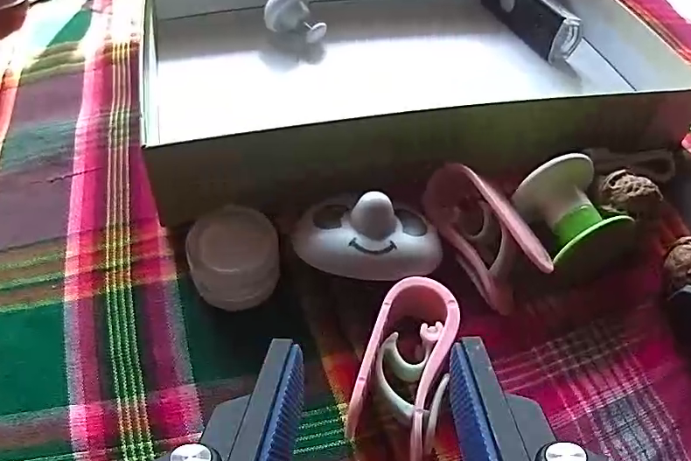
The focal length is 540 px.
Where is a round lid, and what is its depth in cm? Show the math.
Pixel: (233, 253)
Edge pixels: (225, 206), (243, 309)
Size in the image = √((243 - 225)² + (309 - 206)²) = 105 px
Actual size ≈ 3.1 cm
Depth = focal length × actual size / size in the image = 540 × 3.1 / 105 = 15.9 cm
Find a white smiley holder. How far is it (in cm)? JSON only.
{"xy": [371, 231], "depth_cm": 15.3}
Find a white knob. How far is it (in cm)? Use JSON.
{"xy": [289, 12], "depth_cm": 24.1}
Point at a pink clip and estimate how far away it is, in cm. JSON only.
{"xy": [410, 358], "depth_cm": 15.1}
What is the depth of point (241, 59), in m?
0.238
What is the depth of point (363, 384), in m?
0.137
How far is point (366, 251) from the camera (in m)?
0.150
